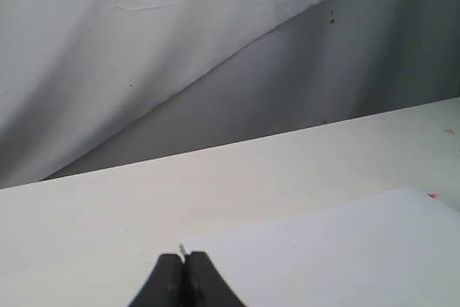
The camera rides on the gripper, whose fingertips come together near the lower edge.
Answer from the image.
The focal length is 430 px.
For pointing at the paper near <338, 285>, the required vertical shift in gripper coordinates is down.
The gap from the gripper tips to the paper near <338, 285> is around 327 mm.
